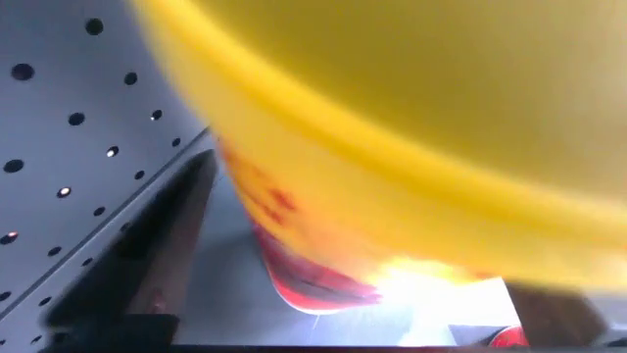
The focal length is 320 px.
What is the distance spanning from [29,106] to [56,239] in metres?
0.07

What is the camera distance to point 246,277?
0.657 feet

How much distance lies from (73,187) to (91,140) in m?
0.02

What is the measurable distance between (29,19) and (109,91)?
3.5cm

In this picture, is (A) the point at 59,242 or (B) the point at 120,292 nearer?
(B) the point at 120,292

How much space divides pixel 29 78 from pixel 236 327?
0.506 ft

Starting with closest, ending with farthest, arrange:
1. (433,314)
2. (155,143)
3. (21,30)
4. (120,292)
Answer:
(120,292) → (21,30) → (155,143) → (433,314)

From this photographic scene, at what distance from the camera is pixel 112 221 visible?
167 mm

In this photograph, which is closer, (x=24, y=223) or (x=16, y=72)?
(x=16, y=72)

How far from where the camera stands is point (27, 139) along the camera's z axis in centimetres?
11.1

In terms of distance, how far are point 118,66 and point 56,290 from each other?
0.12 metres

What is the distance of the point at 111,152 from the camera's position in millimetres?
143

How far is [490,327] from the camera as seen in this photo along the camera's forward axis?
19.9cm

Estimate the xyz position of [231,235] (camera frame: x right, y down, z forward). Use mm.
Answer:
(-52, 36, 209)

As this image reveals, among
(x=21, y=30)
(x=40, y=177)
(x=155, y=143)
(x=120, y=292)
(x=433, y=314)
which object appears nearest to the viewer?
(x=120, y=292)

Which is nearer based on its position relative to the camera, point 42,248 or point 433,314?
point 42,248

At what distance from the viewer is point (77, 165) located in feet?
0.43

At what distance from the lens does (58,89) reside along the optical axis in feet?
0.36

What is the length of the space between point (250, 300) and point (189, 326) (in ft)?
0.12

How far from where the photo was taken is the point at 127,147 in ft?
0.48

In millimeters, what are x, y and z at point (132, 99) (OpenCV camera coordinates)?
(-76, -34, 135)

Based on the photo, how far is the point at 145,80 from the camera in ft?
0.44

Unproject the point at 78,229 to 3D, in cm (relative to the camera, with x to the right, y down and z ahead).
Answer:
(-11.1, 2.4, 15.2)
